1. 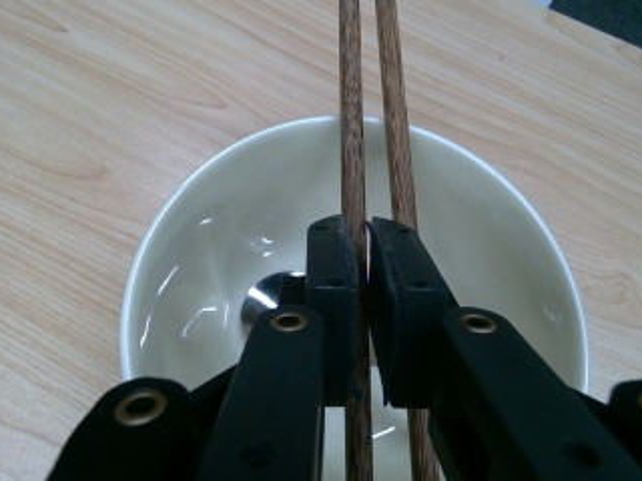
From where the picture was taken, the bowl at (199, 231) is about 0.133 m away.
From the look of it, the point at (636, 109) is 0.247 m from the camera.
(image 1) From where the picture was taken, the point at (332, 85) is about 0.233 m away.
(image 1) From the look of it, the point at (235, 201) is 0.142 m from the camera.
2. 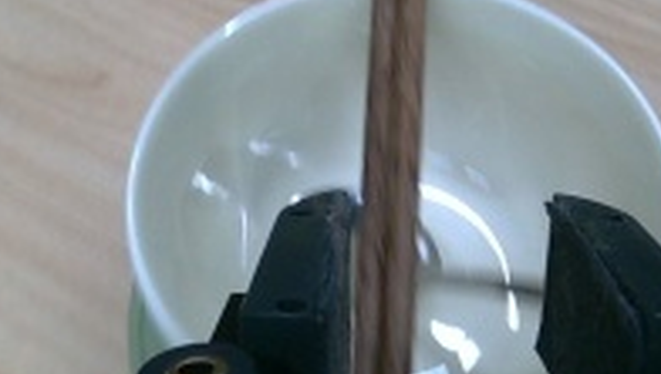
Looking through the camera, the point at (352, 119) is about 0.217 m away.
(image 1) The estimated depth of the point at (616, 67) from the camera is 0.259 m.
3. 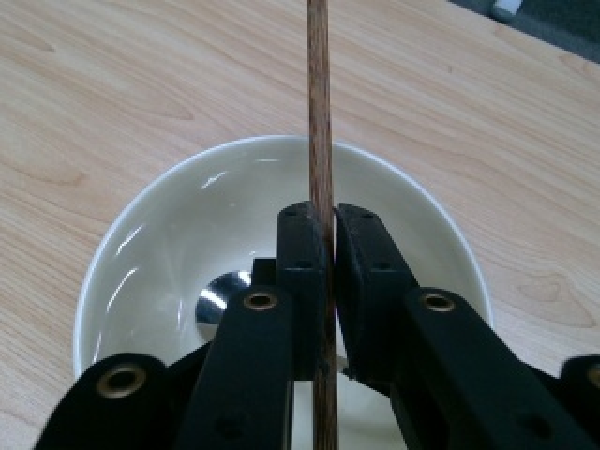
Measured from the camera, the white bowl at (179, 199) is 0.141 m away.
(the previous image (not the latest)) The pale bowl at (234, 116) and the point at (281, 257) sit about 0.109 m from each other.
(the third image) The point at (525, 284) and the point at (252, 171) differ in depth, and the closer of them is the point at (252, 171).
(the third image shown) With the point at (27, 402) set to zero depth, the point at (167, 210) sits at -0.024 m.
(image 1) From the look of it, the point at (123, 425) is 0.055 m from the camera.
